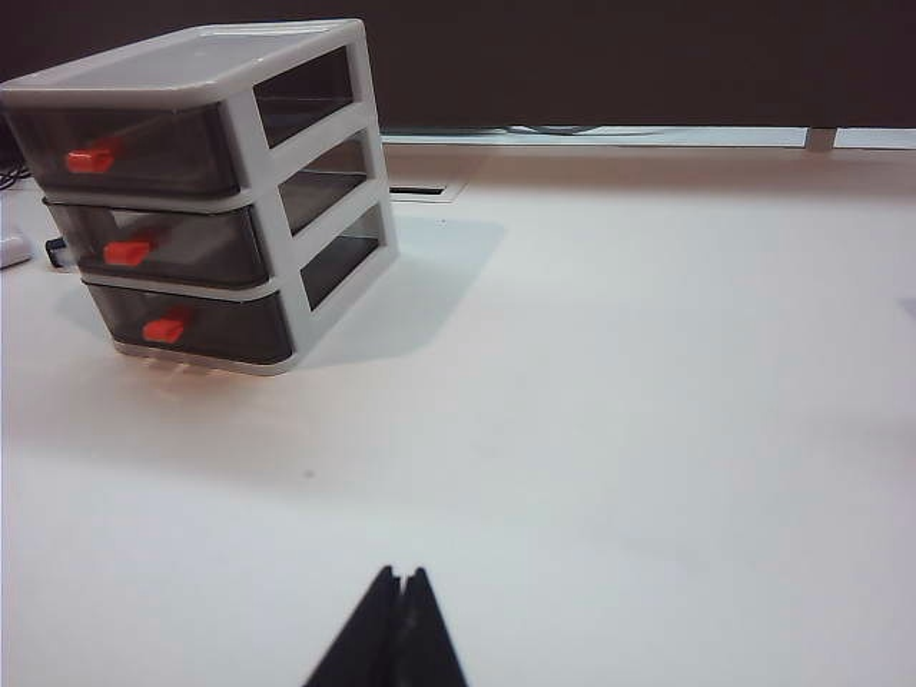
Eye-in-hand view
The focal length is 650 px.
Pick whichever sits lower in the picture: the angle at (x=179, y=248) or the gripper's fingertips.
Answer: the gripper's fingertips
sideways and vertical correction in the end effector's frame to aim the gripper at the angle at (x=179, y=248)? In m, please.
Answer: 0.145 meters to the left / 0.054 meters down
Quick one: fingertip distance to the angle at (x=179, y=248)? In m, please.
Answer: about 0.293 meters
